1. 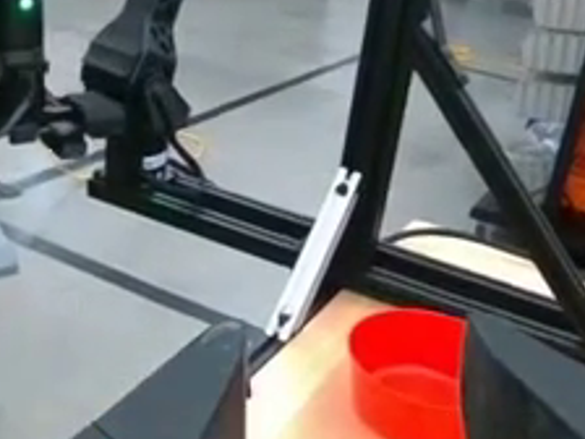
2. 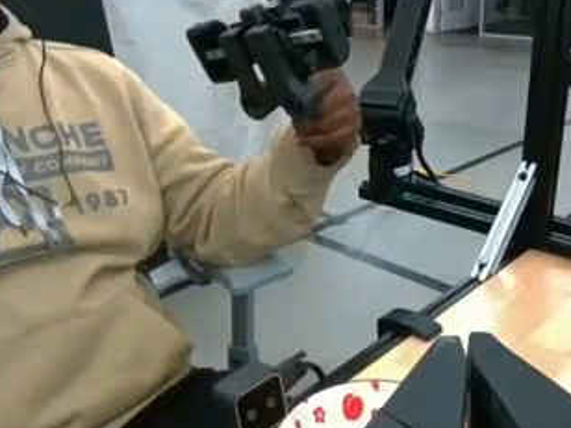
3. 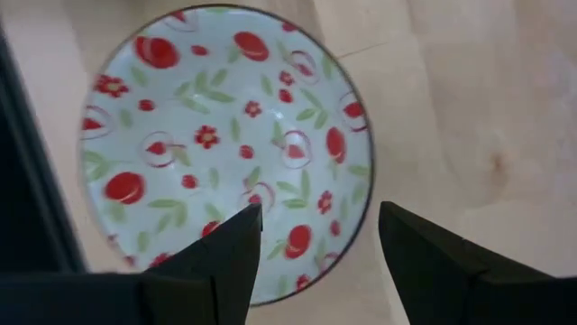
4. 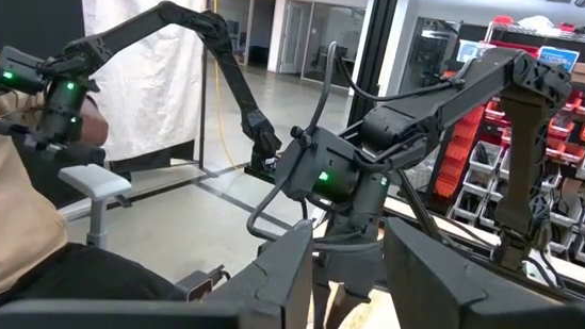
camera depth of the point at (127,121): 274.8 cm
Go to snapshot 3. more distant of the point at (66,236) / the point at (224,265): the point at (66,236)
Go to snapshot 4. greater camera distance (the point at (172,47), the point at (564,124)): the point at (172,47)
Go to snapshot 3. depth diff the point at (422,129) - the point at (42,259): -4.0 cm
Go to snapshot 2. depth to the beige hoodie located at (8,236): 57.8 cm
